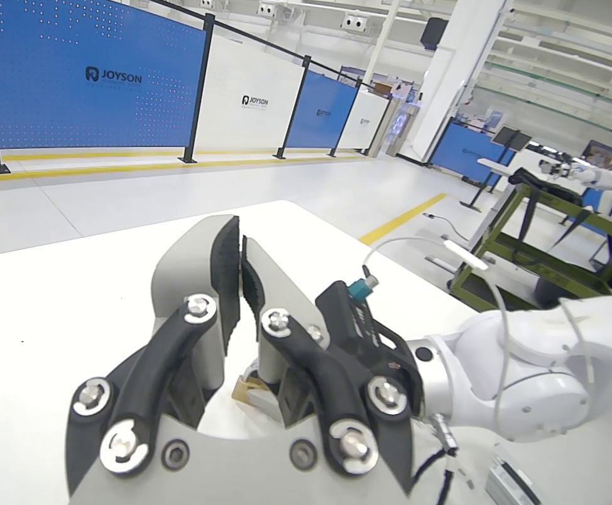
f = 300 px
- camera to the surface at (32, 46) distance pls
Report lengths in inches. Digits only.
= 51.4
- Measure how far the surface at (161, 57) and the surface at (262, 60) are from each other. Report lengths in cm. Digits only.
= 110.6
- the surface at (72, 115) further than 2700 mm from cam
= no
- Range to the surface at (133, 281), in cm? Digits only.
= 39.2
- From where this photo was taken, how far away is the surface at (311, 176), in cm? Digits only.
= 337.2
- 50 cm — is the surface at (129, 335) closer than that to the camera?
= yes
